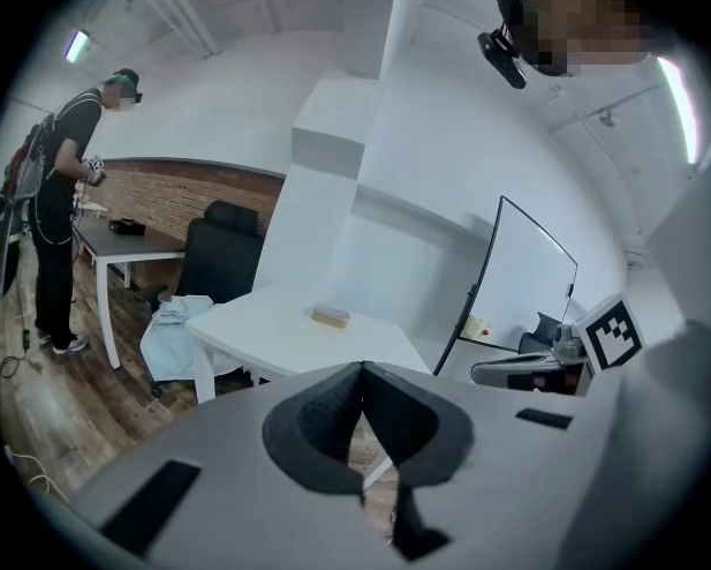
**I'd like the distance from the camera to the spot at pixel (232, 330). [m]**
0.426 m

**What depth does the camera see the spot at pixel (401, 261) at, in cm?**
112.8 cm

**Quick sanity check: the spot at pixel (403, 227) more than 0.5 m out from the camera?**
yes

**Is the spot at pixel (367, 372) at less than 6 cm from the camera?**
no

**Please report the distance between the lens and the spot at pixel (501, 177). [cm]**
88.6 cm

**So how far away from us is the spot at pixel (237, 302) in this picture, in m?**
0.586 m

